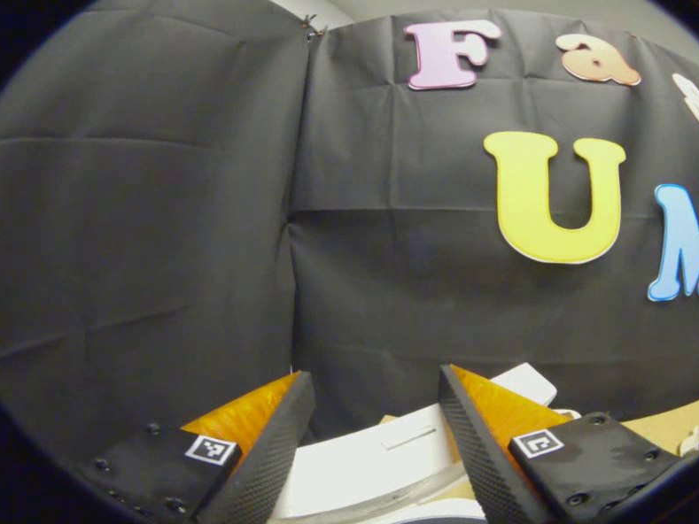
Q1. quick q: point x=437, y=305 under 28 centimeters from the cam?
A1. Nope.

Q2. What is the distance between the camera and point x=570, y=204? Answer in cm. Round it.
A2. 29 centimeters.

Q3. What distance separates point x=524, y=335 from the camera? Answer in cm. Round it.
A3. 37 centimeters.

